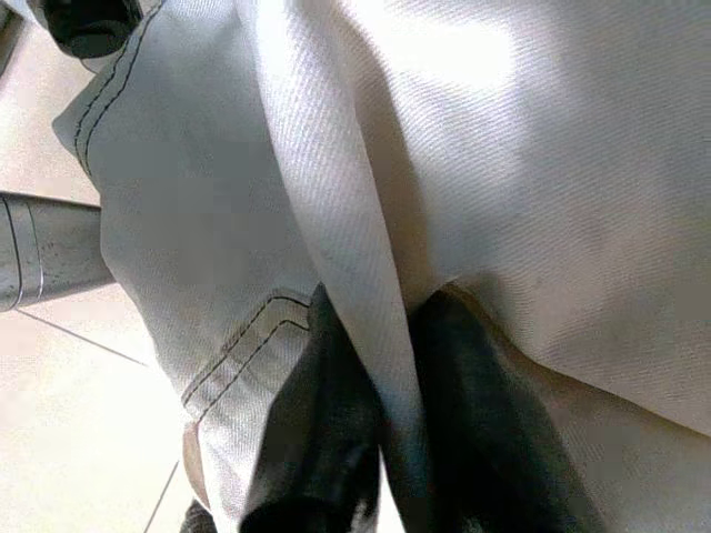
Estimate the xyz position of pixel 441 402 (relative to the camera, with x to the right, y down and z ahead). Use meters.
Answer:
(0.012, 0.019, 0.061)

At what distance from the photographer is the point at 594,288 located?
80 millimetres

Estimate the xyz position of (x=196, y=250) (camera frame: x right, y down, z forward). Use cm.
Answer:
(-3.8, -0.3, 10.8)

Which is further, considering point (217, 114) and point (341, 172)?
point (217, 114)

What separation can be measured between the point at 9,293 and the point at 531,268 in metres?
0.363

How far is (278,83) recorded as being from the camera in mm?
64

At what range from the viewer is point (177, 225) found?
110mm

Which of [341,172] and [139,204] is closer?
[341,172]

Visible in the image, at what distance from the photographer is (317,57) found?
6.4cm

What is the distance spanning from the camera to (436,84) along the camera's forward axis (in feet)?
0.255

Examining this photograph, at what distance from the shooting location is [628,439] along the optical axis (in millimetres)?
85

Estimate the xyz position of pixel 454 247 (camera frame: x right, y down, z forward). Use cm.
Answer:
(1.8, -0.3, 7.9)

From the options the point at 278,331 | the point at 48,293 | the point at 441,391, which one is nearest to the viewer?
the point at 441,391

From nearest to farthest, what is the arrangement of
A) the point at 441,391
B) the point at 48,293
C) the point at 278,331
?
the point at 441,391 < the point at 278,331 < the point at 48,293

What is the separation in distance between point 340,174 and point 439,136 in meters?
0.025

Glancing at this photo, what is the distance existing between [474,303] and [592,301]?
2.1cm

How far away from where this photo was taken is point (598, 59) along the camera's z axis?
0.073 m

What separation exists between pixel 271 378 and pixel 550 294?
0.208 feet

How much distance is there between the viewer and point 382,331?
64 millimetres

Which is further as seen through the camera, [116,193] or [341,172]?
[116,193]

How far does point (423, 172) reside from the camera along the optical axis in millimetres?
79
